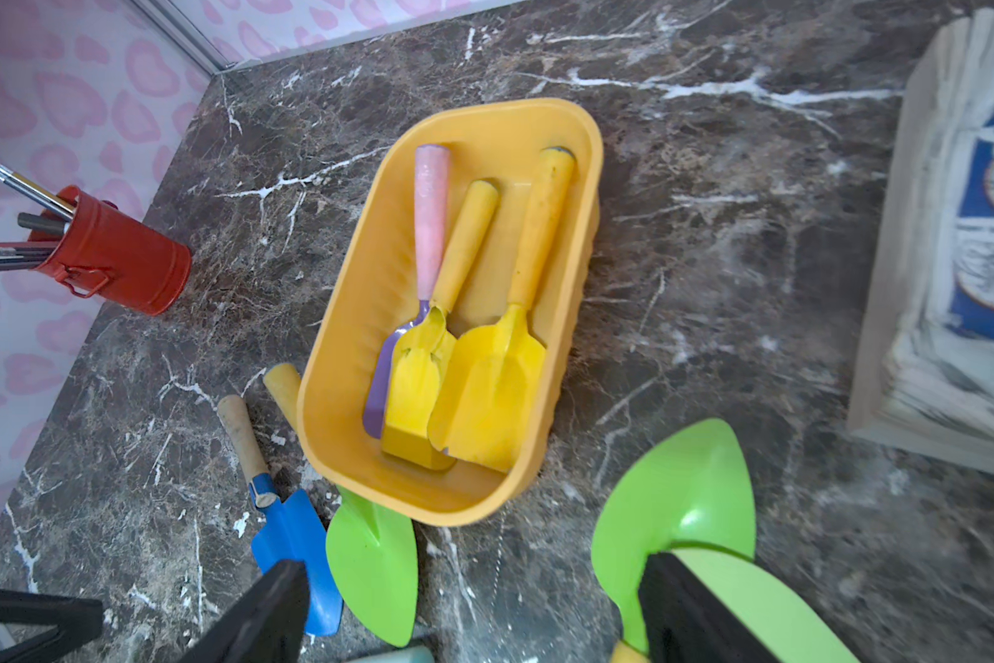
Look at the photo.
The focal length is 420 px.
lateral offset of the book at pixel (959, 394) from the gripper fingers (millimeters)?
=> Right: 192 mm
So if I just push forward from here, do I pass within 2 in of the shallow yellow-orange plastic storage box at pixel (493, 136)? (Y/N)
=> N
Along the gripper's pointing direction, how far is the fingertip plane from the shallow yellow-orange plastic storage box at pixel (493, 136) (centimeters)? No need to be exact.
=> 26 cm
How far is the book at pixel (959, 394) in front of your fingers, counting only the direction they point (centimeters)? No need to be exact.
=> 8 cm
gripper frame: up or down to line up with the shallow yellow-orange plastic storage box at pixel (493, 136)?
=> Up
